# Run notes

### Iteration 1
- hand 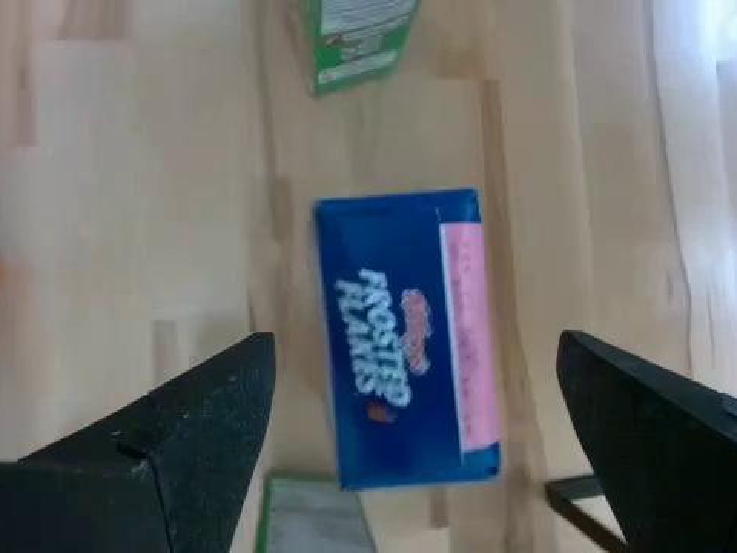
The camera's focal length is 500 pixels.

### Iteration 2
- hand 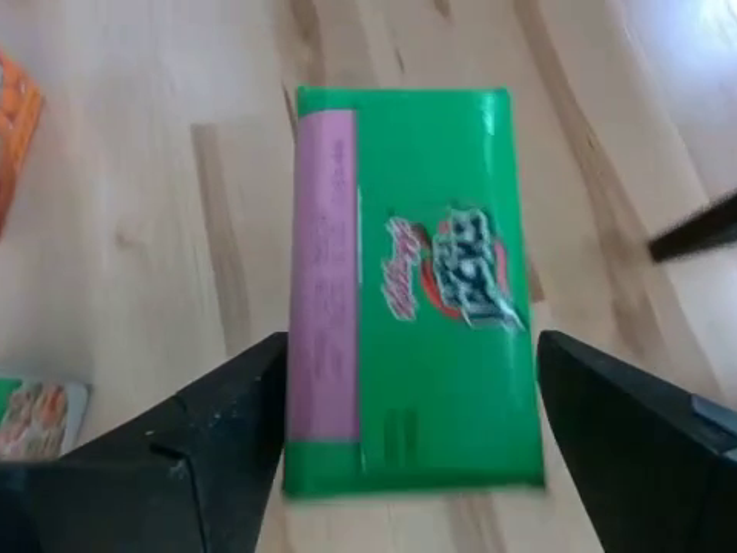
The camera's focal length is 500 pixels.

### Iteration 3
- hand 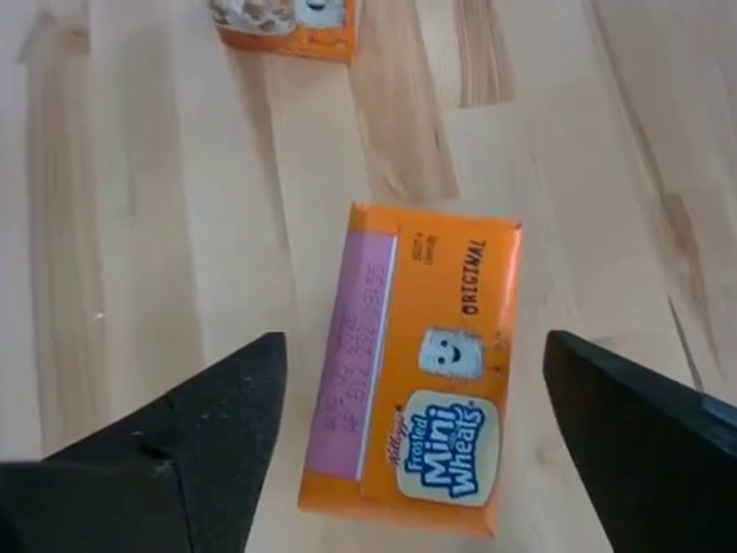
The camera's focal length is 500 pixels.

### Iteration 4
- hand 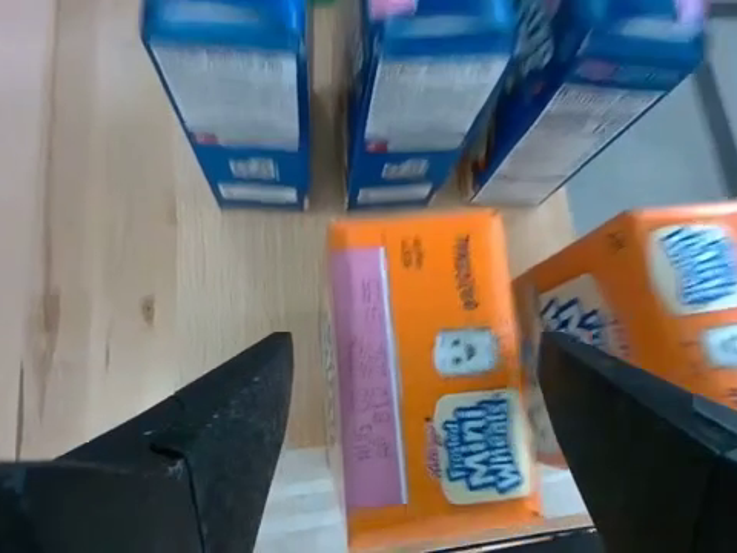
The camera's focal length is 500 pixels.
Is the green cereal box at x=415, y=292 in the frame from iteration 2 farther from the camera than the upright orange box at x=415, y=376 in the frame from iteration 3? No.
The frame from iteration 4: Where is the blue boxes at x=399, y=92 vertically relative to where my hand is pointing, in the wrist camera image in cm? Up: 5.4cm.
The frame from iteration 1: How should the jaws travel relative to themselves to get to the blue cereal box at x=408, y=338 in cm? Left: 0.4cm, up: 0.1cm and forward: 0.7cm.
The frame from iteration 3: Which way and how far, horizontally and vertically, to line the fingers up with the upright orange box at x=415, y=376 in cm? Left: 0.3cm and down: 0.4cm.
